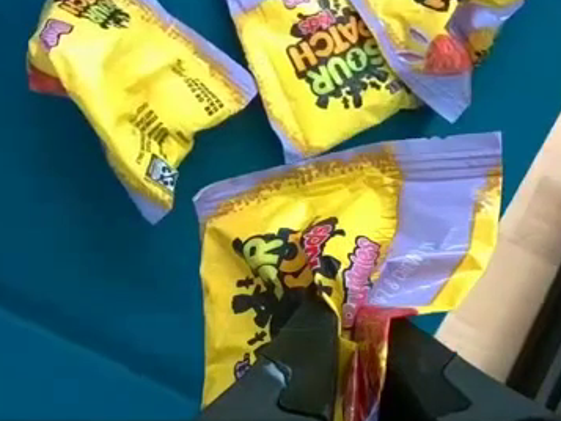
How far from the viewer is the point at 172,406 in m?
0.204

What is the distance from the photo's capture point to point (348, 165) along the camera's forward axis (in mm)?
120

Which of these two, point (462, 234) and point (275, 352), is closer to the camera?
point (275, 352)

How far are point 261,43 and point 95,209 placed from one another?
0.088 m

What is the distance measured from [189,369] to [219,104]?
105 mm

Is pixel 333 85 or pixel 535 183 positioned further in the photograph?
pixel 535 183

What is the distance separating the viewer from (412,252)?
100 mm

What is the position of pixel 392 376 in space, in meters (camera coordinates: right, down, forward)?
(0.016, 0.024, 0.072)

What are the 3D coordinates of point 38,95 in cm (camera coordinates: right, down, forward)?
(-8.7, -4.1, 18.9)

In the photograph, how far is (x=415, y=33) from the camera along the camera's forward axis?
0.188m

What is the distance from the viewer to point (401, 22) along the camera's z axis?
190mm

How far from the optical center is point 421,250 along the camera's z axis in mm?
99

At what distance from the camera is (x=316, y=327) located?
0.084m

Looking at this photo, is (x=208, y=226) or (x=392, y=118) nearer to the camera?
(x=208, y=226)

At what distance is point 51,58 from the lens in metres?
0.157

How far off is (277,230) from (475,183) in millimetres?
44

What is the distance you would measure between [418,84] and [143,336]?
0.473 feet

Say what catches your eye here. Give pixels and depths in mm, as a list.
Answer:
- yellow candy packet [344,234]: 107 mm
